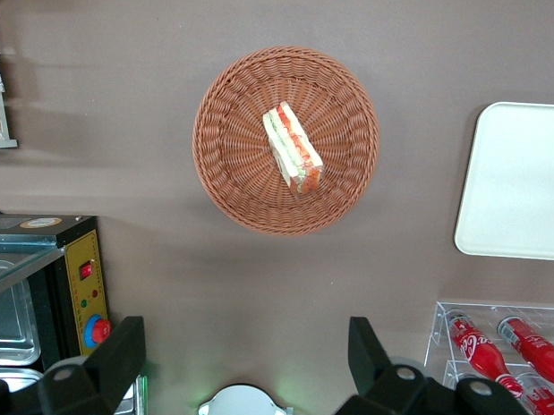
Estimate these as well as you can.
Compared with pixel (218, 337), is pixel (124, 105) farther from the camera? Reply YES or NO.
NO
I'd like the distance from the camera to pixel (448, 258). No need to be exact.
Pixel (448, 258) lies at roughly 63 centimeters from the camera.
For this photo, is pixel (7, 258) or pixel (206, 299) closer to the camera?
When pixel (7, 258) and pixel (206, 299) are compared by distance to the camera, the closer is pixel (7, 258).
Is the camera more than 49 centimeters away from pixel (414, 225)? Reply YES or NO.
YES
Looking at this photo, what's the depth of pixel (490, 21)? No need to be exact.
The depth of pixel (490, 21) is 54 centimeters.
